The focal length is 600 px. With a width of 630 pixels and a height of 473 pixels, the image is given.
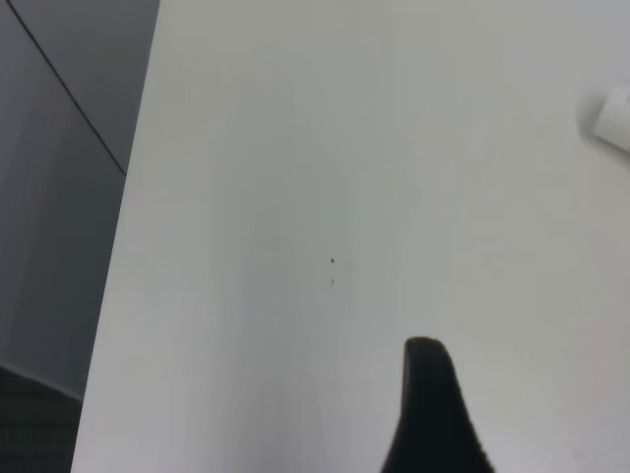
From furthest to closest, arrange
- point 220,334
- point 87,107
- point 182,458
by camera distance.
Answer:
point 87,107 → point 220,334 → point 182,458

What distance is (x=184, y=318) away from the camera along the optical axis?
1.820 ft

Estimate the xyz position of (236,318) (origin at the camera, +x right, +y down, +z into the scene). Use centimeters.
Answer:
(-7.8, 6.9, 55.2)

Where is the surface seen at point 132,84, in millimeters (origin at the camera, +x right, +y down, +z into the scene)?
(-313, -264, 1005)

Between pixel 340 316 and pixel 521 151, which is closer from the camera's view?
pixel 340 316

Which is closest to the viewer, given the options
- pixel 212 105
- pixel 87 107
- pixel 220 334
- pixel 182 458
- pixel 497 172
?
pixel 182 458

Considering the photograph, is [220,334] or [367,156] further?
[367,156]

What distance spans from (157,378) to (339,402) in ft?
0.53

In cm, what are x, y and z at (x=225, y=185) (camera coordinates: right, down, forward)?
(-9.7, -5.9, 60.8)

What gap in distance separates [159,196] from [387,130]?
24.1 cm

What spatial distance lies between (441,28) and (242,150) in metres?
0.26

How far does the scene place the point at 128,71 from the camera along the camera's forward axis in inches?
38.75

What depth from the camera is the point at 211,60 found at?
0.67 m

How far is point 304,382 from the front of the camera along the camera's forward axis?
1.724 ft

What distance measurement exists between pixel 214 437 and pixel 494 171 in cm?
36.1

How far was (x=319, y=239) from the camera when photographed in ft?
1.90

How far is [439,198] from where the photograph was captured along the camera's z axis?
1.930ft

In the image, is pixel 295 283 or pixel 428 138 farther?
pixel 428 138

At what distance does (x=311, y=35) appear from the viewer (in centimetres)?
67.8

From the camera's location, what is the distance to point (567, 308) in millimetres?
538

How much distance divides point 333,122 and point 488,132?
0.16 meters

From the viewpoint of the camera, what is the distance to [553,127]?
61.3 centimetres
